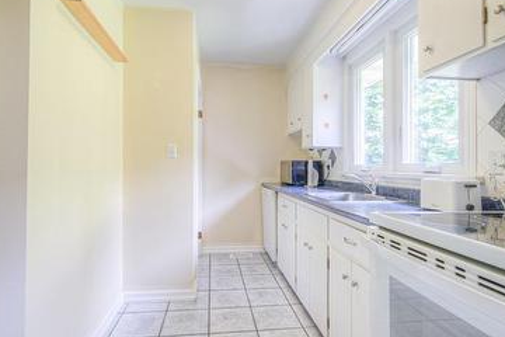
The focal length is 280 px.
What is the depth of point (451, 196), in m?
1.255
